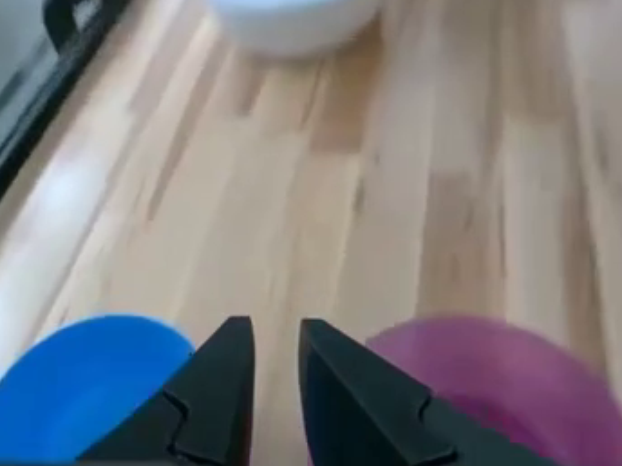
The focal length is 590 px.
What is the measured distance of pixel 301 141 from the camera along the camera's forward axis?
456mm

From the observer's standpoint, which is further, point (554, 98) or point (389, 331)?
point (554, 98)

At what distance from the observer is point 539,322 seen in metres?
0.324

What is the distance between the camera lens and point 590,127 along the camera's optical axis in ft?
1.359

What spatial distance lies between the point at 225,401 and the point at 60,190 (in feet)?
1.458

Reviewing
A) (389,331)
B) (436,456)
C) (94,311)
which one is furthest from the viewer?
(94,311)

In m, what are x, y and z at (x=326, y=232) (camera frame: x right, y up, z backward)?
(0.008, 0.000, -0.389)

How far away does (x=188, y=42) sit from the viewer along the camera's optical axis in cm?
59.0

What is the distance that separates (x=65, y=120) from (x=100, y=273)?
0.212m

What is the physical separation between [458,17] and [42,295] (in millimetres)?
414

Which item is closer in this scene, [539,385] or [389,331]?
[539,385]

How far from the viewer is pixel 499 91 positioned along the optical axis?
455mm

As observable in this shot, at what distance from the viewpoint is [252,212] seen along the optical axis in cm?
41.2

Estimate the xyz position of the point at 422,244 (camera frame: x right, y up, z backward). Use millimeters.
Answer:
(66, -8, -370)

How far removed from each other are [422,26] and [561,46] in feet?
0.372

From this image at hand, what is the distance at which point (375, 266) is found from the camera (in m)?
0.364

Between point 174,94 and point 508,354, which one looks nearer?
point 508,354

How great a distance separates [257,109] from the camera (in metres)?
0.492

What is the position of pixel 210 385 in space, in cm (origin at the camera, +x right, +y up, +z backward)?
(-1.3, -2.0, -7.5)

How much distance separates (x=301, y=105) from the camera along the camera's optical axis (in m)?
0.485

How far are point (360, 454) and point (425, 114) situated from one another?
403 millimetres

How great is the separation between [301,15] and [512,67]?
0.541 feet

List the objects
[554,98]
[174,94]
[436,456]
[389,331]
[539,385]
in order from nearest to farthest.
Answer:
[436,456]
[539,385]
[389,331]
[554,98]
[174,94]
